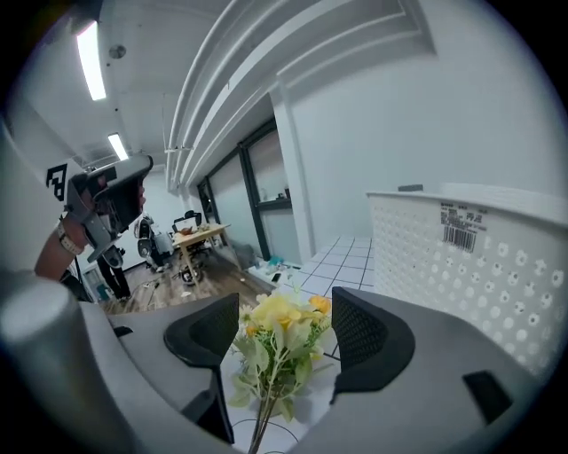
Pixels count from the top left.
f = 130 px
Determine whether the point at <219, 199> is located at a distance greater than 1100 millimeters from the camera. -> Yes.
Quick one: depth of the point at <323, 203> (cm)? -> 84.4 centimeters.
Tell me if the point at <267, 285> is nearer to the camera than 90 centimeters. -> No.
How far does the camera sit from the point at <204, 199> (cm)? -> 326.2 centimeters.
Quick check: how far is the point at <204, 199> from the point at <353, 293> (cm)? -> 396.8 centimeters.
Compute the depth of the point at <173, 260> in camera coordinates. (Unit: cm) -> 287.7 centimeters.
